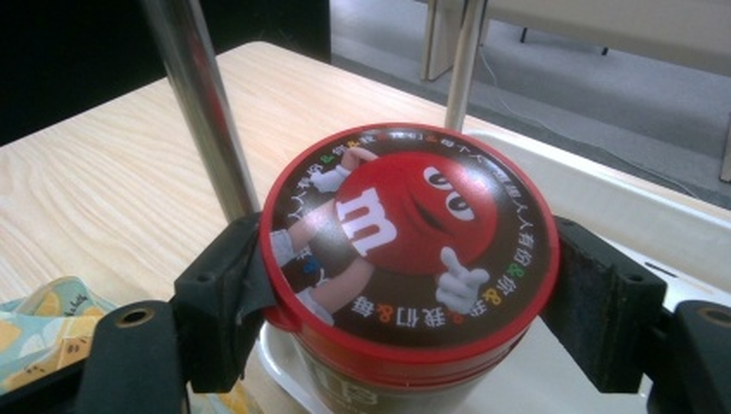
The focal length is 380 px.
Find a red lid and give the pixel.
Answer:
[406, 233]

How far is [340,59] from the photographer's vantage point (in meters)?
1.827

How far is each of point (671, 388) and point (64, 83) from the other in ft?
3.247

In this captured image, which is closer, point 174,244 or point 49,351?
point 49,351

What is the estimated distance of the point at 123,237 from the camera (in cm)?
29.4

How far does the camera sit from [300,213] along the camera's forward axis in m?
0.083

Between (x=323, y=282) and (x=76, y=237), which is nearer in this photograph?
(x=323, y=282)

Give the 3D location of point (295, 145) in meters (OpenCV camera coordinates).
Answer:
(-0.069, -0.061, 0.376)

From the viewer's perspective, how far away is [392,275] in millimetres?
73

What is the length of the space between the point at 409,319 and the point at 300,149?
321 millimetres

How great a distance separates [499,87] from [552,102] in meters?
0.239

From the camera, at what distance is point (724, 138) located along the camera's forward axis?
145.0 centimetres

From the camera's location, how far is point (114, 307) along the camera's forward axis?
0.217 metres

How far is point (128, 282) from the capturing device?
0.875 ft

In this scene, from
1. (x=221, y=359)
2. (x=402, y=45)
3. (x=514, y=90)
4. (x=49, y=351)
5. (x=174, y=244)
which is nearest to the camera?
(x=221, y=359)

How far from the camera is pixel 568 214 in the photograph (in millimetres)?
262

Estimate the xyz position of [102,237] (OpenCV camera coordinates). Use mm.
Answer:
(-207, 24, 294)

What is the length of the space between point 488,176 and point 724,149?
1.889 meters
